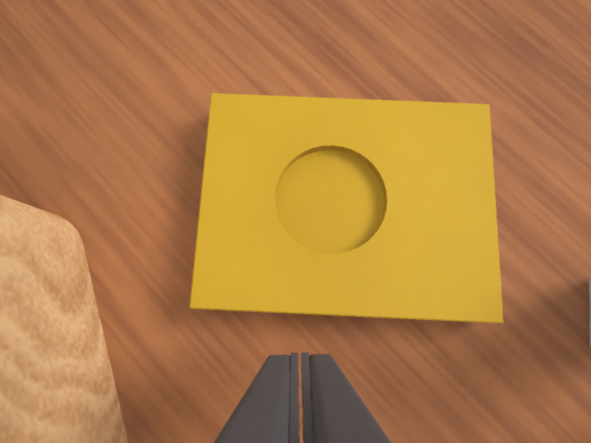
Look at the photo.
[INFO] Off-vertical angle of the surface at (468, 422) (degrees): 90
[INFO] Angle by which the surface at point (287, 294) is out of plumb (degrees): 90
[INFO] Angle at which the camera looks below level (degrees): 78
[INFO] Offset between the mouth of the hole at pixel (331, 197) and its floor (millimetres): 5
